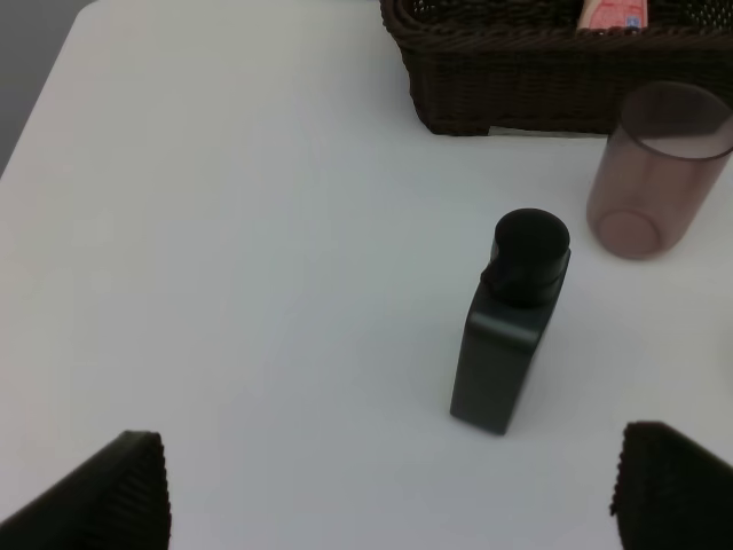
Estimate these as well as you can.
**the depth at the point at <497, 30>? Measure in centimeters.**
Around 45.3 cm.

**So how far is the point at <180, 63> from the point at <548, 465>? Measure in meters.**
Around 0.433 m.

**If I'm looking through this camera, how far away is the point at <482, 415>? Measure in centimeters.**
Around 37.9 cm.

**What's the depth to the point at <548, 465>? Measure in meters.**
Around 0.386 m.

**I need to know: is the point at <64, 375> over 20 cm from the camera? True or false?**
True.

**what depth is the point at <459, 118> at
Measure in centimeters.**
Around 51.9 cm.

